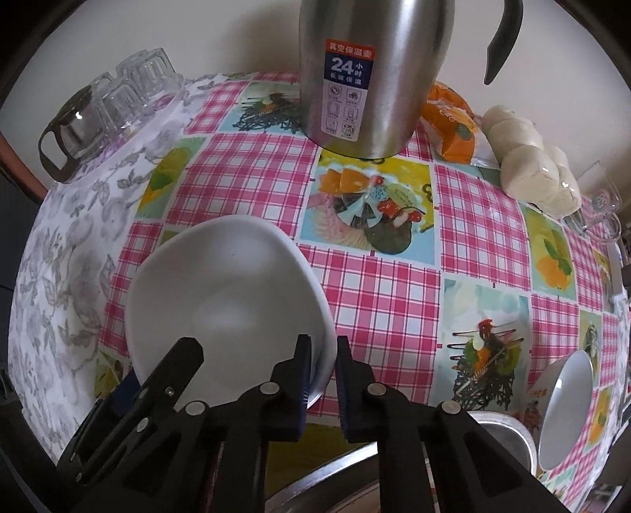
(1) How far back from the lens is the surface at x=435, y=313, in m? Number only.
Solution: 0.175
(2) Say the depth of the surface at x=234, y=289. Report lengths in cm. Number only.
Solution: 16.3
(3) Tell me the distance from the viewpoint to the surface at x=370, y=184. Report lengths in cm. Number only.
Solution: 20.6
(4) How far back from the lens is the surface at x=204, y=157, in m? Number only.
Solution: 0.208
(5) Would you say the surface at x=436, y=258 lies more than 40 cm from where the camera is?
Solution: no
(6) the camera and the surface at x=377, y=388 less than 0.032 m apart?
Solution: no
